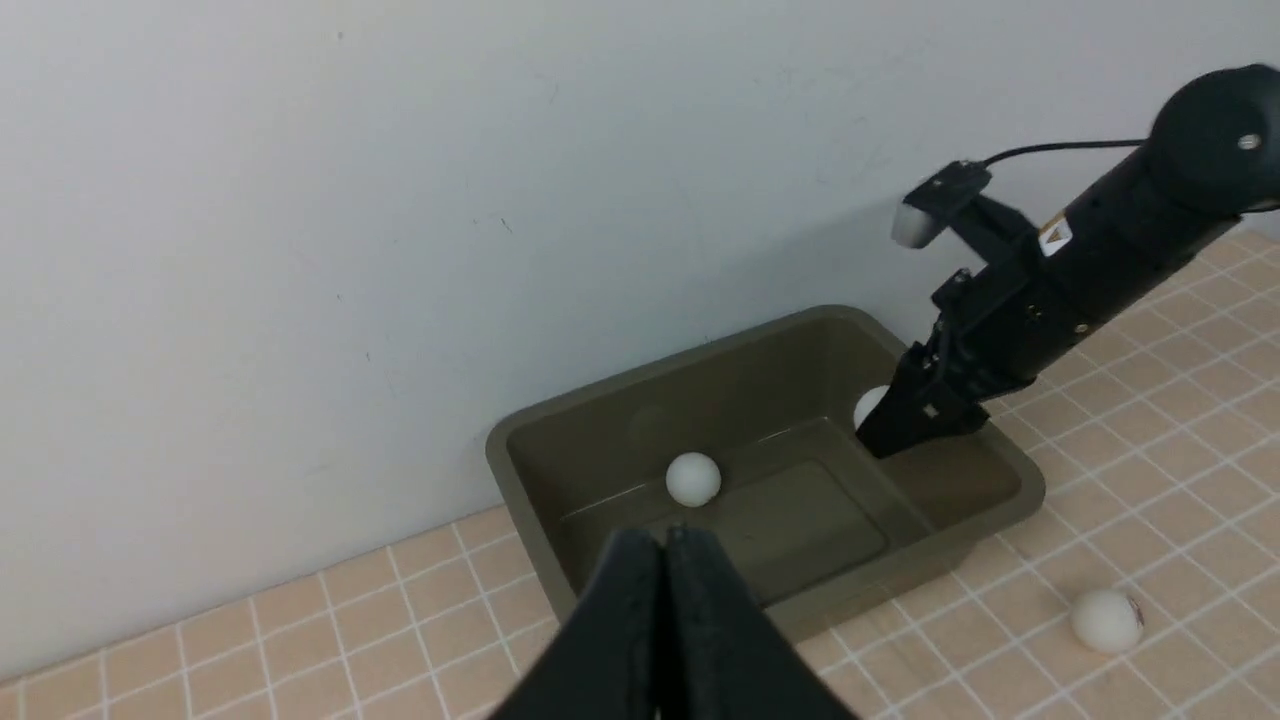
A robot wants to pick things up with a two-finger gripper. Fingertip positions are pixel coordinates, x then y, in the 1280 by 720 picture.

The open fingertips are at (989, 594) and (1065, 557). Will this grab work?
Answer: No

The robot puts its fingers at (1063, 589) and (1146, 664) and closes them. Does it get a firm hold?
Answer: No

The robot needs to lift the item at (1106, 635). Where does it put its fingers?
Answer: [[1097, 580], [1113, 682]]

